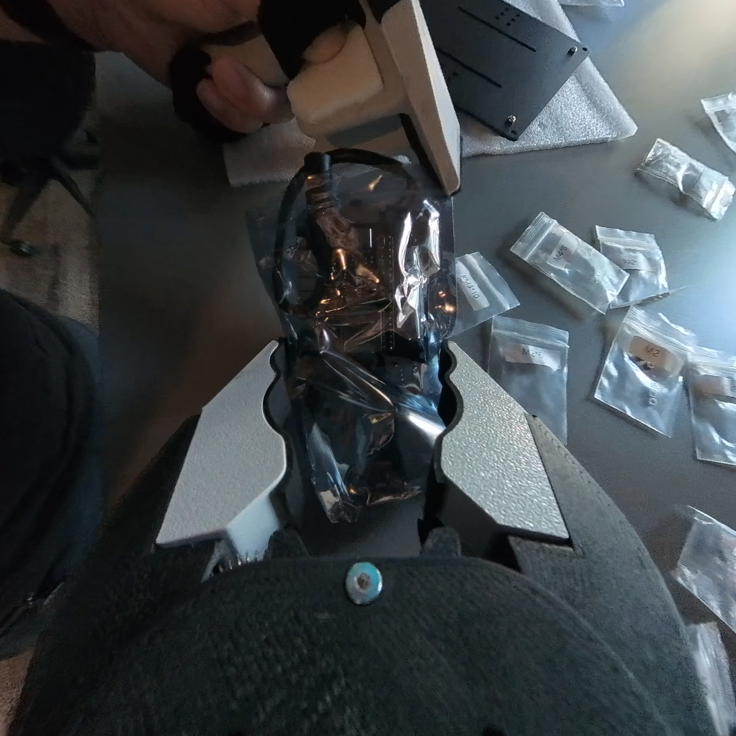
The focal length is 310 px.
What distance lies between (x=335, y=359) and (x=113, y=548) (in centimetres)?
7.7

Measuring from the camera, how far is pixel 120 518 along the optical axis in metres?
0.064

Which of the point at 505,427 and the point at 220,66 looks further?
the point at 220,66

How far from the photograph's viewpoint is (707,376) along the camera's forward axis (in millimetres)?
167

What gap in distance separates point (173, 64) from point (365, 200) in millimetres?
137

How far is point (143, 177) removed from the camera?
17.5 centimetres

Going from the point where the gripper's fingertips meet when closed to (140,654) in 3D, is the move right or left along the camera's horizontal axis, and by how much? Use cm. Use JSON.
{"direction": "left", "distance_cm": 3.0}

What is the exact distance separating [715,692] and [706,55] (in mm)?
446

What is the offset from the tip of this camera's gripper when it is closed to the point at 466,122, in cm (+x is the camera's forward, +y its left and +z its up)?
(5.3, -6.8, 15.1)

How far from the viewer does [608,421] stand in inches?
6.15

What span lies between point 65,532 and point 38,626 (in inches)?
3.80

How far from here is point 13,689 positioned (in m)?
0.713

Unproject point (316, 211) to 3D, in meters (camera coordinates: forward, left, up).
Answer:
(0.115, 0.019, 0.058)

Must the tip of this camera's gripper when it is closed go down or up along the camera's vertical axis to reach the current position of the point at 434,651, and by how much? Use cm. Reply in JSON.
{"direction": "down", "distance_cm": 5.3}

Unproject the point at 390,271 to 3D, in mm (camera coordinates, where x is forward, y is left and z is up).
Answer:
(115, -8, 36)

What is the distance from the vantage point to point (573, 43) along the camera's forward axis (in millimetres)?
234

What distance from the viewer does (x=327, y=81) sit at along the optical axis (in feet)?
0.415

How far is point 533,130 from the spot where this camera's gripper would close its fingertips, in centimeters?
19.6

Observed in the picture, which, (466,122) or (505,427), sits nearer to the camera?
(505,427)

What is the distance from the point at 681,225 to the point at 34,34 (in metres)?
0.392

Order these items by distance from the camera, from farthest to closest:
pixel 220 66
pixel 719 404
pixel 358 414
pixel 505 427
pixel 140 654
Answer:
pixel 719 404 > pixel 220 66 > pixel 358 414 > pixel 505 427 > pixel 140 654

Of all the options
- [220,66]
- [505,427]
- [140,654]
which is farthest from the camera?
[220,66]

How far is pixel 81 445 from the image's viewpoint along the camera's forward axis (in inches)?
12.12

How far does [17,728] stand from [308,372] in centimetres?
9.3

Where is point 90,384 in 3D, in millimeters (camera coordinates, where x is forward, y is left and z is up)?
(332, 299, -18)

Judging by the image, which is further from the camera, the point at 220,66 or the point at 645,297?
the point at 645,297

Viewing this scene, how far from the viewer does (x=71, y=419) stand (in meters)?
0.303
